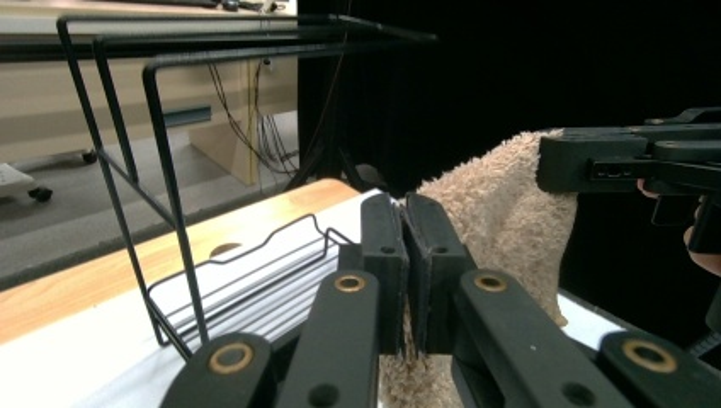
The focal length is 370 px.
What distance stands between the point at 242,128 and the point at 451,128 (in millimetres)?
883

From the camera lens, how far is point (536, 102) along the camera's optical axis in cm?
106.7

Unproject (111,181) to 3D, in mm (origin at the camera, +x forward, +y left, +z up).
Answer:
(234, 159, 15)

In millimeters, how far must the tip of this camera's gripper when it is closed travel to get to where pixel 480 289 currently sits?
60

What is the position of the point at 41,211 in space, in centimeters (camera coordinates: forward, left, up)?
(138.6, 121.0, -2.8)

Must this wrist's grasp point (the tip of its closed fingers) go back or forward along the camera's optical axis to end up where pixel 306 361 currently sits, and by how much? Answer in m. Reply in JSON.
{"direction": "back", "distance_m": 0.071}

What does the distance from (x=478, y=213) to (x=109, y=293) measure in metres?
0.40

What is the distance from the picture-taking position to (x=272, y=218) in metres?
0.54

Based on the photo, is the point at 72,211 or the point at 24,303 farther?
the point at 72,211

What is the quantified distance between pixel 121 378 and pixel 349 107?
1277 millimetres

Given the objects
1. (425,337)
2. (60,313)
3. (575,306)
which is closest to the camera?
(425,337)

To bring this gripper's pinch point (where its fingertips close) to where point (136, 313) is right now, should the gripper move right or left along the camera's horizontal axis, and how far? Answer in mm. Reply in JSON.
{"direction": "left", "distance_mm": 223}

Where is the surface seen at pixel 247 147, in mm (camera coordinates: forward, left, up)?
(1632, 503, 254)

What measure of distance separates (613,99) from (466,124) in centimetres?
42.3

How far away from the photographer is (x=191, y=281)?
0.18m

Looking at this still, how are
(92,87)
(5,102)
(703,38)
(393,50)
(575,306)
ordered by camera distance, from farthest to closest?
(393,50)
(92,87)
(5,102)
(703,38)
(575,306)

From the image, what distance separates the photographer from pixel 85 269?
0.41 m

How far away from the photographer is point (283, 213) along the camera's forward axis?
55.2 cm

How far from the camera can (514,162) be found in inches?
6.44

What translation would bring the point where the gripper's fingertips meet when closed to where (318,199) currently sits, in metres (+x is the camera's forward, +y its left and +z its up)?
(0.480, 0.077, 0.015)

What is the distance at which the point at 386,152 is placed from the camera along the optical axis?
1.54 meters

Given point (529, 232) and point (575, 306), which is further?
point (575, 306)

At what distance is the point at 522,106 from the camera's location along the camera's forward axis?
1098 mm

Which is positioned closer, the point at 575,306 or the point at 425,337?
the point at 425,337

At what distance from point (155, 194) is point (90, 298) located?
1343 millimetres

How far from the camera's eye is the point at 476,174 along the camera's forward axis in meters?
0.16

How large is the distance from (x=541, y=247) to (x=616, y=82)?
0.99 metres
